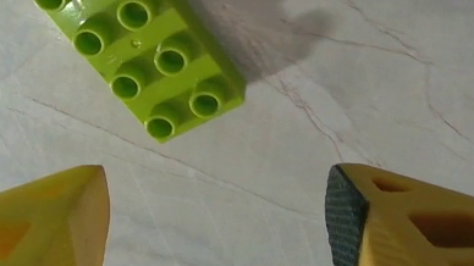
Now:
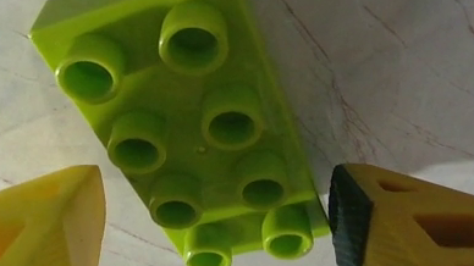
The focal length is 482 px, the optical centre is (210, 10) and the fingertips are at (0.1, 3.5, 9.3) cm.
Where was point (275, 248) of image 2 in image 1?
[199, 107]
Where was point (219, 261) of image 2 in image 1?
[169, 129]
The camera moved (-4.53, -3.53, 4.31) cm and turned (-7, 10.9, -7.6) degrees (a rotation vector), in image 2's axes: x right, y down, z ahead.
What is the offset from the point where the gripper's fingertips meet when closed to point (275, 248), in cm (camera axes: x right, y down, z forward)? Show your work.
Same point in image 1: (199, 107)
Lens distortion: small
Corrected for the turn = (199, 107) rotated by (7, -10.9, 7.6) degrees = (98, 40)
Parallax in y = 40 - 248 = -208 px
Pixels from centre = 40 - 10 = 30 px
Depth = (focal length · move down - pixels from centre · move ahead) / parallax = (482 · (-3.53) - 30 · 4.31) / (-208) = (-1701.46 - 129.3) / (-208) = -1830.76 / (-208) = 8.8 cm
Right of the camera = (x - centre x) · depth / focal length = (275 - 210) · 8.8 / 482 = 1.2 cm
Down from the camera = (y - centre y) · depth / focal length = (248 - 10) · 8.8 / 482 = 4.3 cm
Offset = (right, down, depth) - fingertips = (1.2, 4.3, 8.8) - (0.1, 3.5, 9.3) = (1.1, 0.8, -0.5) cm
Between the fingers? yes
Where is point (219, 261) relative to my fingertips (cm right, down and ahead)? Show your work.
Same point in image 1: (169, 129)
Lens distortion: small
Corrected for the turn = (169, 129) rotated by (7, -10.9, 7.6) degrees = (64, 59)
Parallax in y = 59 - 261 = -202 px
Pixels from centre = 59 - 10 = 49 px
Depth = (focal length · move down - pixels from centre · move ahead) / parallax = (482 · (-3.53) - 49 · 4.31) / (-202) = (-1701.46 - 211.19) / (-202) = -1912.65 / (-202) = 9.5 cm
Right of the camera = (x - centre x) · depth / focal length = (219 - 210) · 9.5 / 482 = 0.2 cm
Down from the camera = (y - centre y) · depth / focal length = (261 - 10) · 9.5 / 482 = 4.9 cm
Offset = (right, down, depth) - fingertips = (0.2, 4.9, 9.5) - (0.1, 3.5, 9.3) = (0.1, 1.4, 0.2) cm
Between the fingers? maybe
